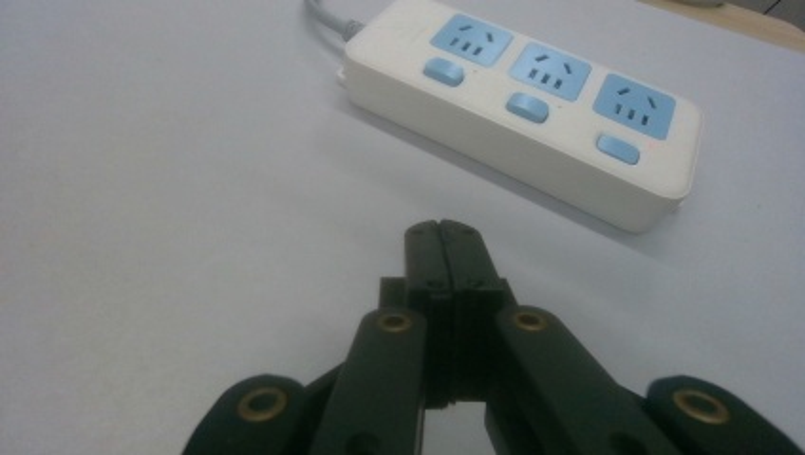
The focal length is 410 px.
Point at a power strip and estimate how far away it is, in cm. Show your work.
Location: (591, 135)
Edge pixels: (350, 41), (692, 179)
Span in the image = sqrt((692 - 350)^2 + (179 - 41)^2) = 369 px
True span: about 16.3 cm
Depth = focal length * true span / span in the image = 410 * 16.3 / 369 = 18.1 cm
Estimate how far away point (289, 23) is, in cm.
24.9
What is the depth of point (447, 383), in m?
0.080
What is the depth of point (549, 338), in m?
0.068
